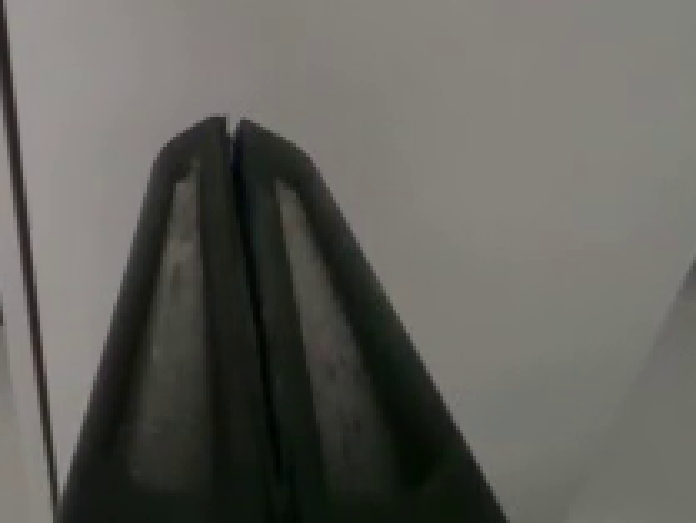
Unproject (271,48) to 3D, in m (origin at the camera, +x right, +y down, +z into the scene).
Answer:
(-0.022, -0.059, 0.301)

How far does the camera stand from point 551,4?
31.3 cm

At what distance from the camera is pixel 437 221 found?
36.7cm

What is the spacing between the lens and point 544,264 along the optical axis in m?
0.394

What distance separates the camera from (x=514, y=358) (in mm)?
430

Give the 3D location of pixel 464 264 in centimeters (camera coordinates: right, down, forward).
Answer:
(3.6, 0.0, 38.5)

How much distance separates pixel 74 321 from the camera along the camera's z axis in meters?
0.359

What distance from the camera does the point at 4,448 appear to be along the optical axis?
67.2 cm

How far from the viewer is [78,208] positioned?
0.325m

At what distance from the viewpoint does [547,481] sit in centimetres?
50.0

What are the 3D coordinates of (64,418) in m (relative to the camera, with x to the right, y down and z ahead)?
(-0.106, 0.058, 0.397)

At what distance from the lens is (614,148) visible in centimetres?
36.0

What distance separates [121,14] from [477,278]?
0.543 ft
